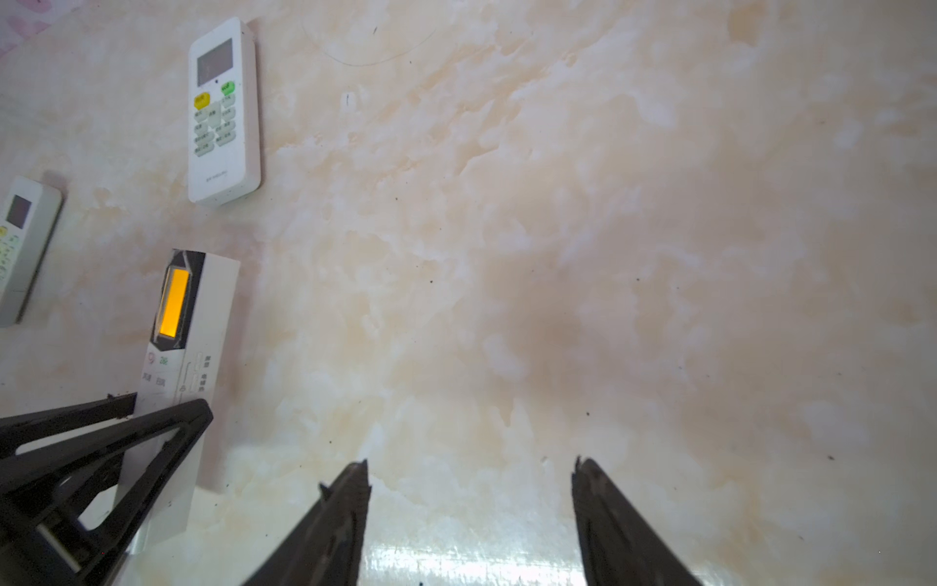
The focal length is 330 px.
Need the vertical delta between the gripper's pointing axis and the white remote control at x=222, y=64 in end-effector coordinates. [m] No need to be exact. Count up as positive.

0.12

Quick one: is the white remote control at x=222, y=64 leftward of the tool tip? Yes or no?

Yes.

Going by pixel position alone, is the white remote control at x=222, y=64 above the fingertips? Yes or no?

Yes.

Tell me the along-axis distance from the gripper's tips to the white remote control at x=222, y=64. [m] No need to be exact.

0.23

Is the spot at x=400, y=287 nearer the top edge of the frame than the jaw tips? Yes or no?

Yes.

